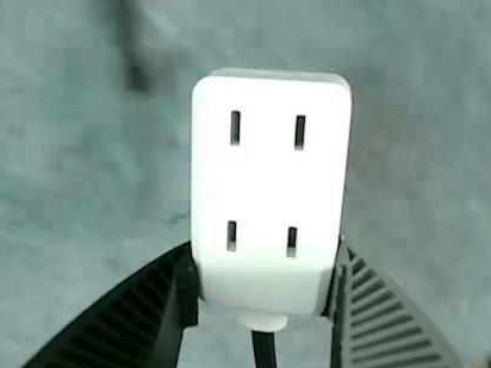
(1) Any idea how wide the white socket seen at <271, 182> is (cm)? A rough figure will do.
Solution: To grasp the white socket seen at <271, 182>, the gripper must open about 3 centimetres.
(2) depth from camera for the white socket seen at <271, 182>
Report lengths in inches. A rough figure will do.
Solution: From where the picture was taken, the white socket seen at <271, 182> is about 5 inches away.
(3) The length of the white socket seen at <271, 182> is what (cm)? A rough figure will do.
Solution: From one end to the other, the white socket seen at <271, 182> is roughly 6 centimetres.
